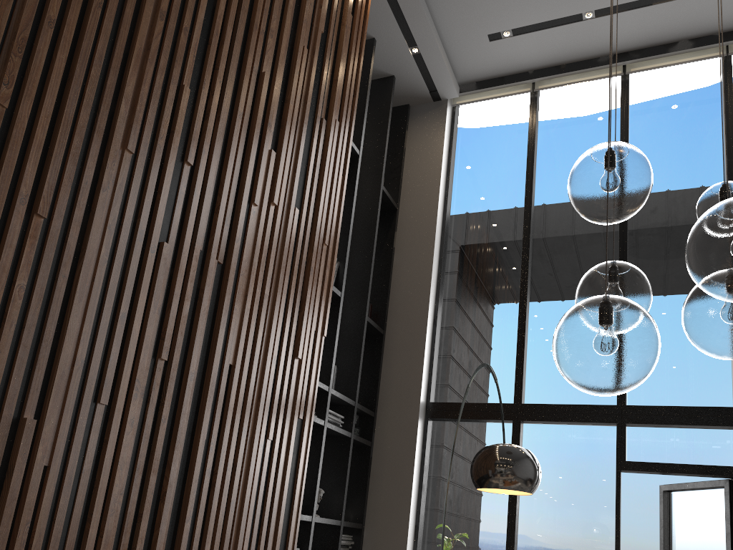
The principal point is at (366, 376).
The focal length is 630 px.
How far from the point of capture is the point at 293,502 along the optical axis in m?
4.23

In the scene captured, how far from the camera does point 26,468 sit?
95.8 inches

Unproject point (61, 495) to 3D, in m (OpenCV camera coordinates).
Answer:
(-1.25, 0.49, 2.56)

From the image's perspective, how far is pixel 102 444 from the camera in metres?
2.77

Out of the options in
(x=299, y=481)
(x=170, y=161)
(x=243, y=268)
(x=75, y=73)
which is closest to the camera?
(x=75, y=73)

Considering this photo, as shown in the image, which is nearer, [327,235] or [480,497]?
[327,235]

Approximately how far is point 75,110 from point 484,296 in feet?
13.8

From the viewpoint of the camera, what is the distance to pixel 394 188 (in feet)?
21.3

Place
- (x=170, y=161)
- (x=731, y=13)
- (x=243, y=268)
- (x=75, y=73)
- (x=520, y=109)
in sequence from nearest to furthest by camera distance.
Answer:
(x=75, y=73) < (x=170, y=161) < (x=243, y=268) < (x=731, y=13) < (x=520, y=109)

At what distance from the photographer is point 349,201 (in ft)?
18.0

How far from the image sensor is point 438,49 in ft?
19.5

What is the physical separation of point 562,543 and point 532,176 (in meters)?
3.46

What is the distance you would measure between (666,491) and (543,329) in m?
1.80

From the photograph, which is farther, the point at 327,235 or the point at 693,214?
the point at 693,214

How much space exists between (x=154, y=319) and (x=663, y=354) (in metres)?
4.20

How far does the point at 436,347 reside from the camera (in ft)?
20.0

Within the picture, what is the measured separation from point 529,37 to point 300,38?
2761 millimetres

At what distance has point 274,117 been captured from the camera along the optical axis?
4.02 meters

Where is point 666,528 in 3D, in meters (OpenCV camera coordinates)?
(2.62, 1.32, 5.49)

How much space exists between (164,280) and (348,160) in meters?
2.39

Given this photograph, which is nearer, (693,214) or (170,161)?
(170,161)

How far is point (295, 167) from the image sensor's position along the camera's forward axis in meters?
4.24

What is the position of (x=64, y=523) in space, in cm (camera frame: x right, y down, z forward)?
(-125, 61, 259)
